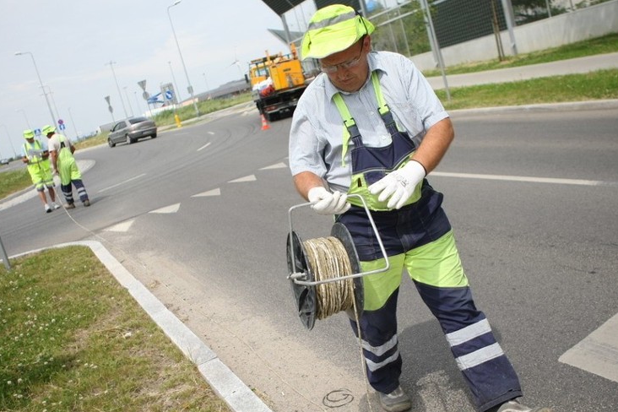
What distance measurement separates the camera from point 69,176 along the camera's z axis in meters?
14.0

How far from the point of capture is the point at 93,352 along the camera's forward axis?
5.01 m

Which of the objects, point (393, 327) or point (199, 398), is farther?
point (199, 398)

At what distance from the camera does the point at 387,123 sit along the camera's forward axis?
302 centimetres

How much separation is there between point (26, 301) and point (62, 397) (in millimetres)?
2968

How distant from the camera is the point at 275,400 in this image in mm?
3908

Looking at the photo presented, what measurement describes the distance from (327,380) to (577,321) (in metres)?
1.63

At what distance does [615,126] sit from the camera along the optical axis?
9224 mm

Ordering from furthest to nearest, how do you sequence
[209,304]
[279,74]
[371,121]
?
1. [279,74]
2. [209,304]
3. [371,121]

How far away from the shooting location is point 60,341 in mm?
5383

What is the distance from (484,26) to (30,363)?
26.6 metres

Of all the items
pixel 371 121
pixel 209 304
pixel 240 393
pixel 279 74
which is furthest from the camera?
pixel 279 74

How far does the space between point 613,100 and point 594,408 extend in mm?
8811

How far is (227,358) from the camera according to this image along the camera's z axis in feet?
15.4

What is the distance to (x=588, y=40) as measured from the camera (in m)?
22.1

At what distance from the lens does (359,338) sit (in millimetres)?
3207

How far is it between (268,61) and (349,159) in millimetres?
26270

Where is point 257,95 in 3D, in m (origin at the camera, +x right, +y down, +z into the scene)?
(-2.28, -4.84, 27.95)

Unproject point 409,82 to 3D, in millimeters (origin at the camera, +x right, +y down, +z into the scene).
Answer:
(486, -596, 3063)

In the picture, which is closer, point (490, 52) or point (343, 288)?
point (343, 288)

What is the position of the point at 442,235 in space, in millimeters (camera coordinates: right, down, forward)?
(660, 148, 3129)

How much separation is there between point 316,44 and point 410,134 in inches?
24.6
